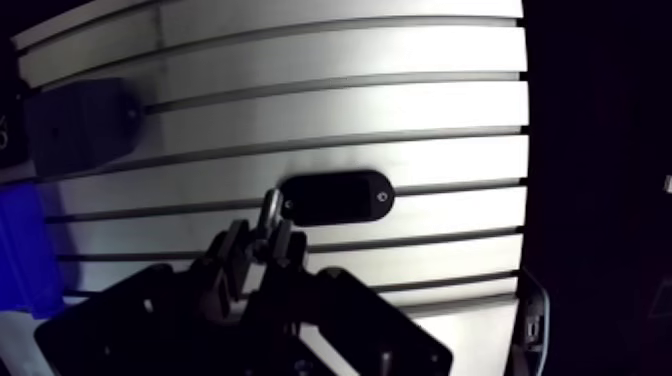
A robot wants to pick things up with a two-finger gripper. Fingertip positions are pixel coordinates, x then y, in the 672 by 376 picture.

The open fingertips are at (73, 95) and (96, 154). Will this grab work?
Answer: No

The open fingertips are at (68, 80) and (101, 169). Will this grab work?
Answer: Yes

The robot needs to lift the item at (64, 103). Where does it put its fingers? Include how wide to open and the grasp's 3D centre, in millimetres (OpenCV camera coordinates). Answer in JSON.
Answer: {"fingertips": [[76, 76], [92, 172]], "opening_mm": 90, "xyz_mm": [-224, -66, 288]}

